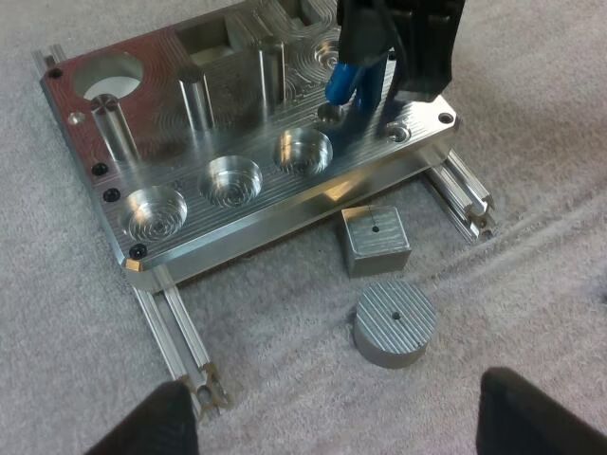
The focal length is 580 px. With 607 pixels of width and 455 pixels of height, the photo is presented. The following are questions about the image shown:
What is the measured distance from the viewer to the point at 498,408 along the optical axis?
0.09 meters

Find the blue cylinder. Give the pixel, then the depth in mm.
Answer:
[346, 80], 360 mm

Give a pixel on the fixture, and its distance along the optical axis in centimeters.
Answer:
(190, 119), 38.4 centimeters

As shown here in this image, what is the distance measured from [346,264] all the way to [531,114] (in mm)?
214

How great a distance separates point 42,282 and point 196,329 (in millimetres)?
111

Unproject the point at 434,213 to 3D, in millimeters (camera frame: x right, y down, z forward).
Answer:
(89, -18, 429)

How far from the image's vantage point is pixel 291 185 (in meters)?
0.37

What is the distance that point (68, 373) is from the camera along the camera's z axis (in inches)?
14.22

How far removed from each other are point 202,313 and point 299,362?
2.87 inches

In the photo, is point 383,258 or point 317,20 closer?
point 383,258

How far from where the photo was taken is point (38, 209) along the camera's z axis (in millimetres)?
420

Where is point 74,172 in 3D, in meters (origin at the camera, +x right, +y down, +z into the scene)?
(-0.181, -0.049, 0.437)

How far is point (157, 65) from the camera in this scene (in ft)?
1.37

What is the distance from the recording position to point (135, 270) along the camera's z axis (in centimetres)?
34.0

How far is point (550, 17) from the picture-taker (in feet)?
1.77

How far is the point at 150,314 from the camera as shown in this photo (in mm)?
359

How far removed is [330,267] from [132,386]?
0.490 ft

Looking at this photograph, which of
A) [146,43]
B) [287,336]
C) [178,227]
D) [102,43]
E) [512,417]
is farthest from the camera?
[102,43]
